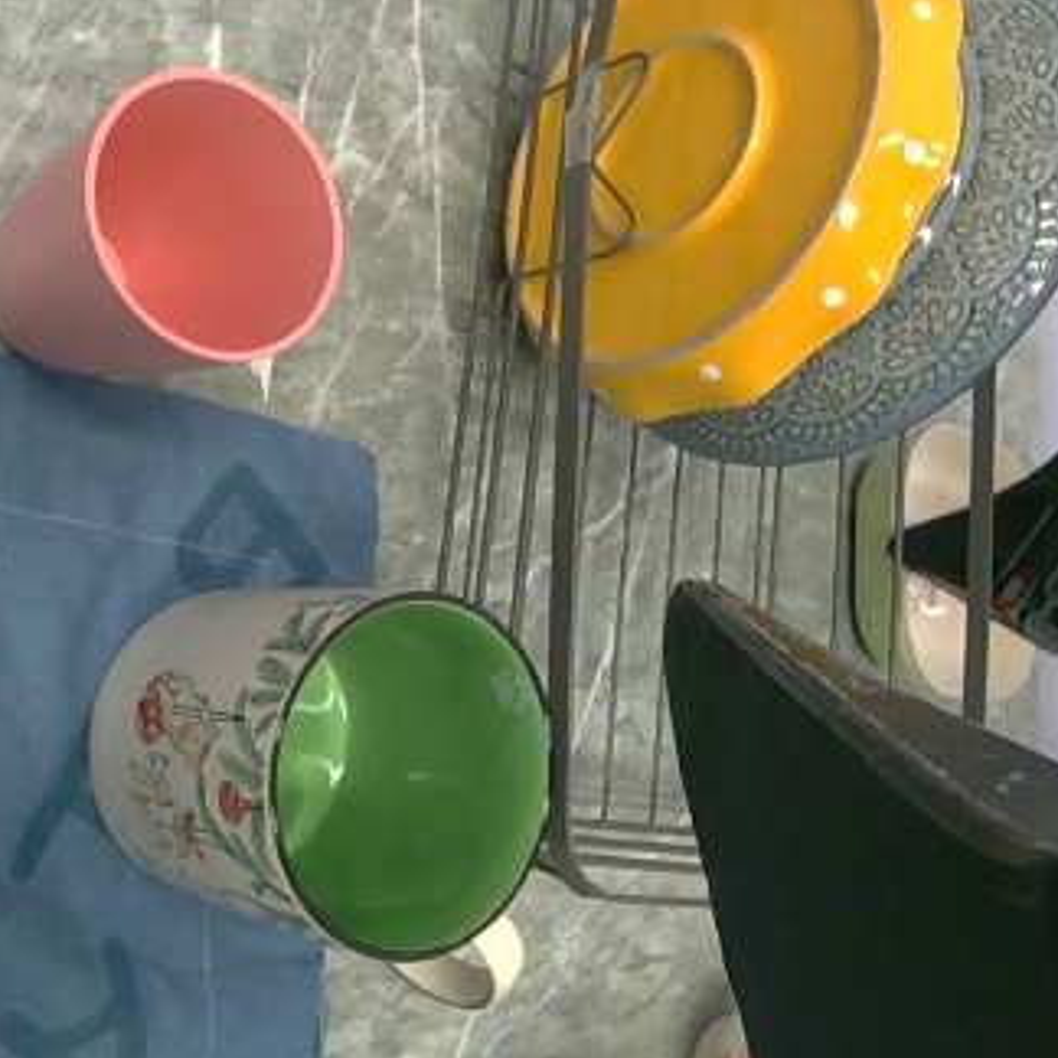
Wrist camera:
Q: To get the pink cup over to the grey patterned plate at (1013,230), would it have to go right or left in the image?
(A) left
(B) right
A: B
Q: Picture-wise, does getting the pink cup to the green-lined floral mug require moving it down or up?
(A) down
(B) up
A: A
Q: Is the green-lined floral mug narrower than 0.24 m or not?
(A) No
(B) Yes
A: B
